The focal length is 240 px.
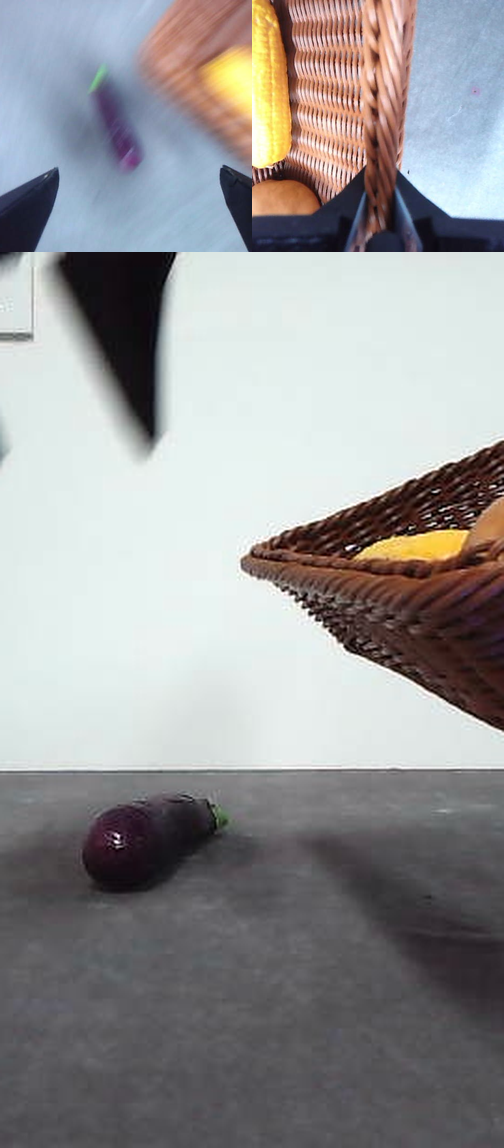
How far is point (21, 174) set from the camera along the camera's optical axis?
1.164 ft

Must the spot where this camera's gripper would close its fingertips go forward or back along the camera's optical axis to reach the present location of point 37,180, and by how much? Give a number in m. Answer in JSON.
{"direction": "back", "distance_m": 0.032}

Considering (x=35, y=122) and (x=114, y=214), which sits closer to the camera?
(x=114, y=214)

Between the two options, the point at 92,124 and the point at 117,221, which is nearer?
the point at 117,221

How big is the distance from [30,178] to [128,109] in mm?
172

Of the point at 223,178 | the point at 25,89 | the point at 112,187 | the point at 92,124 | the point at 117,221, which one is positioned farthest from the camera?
the point at 25,89

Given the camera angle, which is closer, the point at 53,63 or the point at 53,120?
the point at 53,120

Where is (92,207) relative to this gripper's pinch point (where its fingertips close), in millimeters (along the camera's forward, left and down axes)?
(197, 53, 84)

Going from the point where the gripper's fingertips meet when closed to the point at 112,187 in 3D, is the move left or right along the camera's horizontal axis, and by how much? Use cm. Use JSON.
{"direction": "left", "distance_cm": 2.7}

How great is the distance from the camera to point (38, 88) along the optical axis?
0.403 meters

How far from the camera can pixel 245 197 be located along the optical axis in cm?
9.3

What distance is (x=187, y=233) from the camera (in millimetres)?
53

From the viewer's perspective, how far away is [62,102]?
0.387 m

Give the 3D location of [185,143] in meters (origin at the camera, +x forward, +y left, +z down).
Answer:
(0.341, -0.087, 0.026)

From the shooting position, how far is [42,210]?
10.1cm

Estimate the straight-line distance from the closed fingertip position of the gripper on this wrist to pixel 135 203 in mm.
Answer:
28

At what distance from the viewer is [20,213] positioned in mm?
85

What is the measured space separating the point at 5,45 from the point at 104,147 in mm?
272

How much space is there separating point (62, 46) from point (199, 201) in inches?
13.35

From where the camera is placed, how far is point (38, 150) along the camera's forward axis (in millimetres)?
365

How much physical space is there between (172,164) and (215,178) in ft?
0.202

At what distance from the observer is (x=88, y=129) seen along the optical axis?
366mm

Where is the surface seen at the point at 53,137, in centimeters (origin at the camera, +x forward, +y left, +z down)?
(36.9, 11.0, 1.7)

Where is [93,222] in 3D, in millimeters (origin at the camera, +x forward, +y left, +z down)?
(57, 8, 23)

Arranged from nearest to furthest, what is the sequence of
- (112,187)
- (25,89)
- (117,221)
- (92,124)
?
(117,221)
(112,187)
(92,124)
(25,89)

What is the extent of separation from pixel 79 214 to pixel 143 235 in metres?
0.090

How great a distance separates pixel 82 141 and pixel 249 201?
0.294 metres
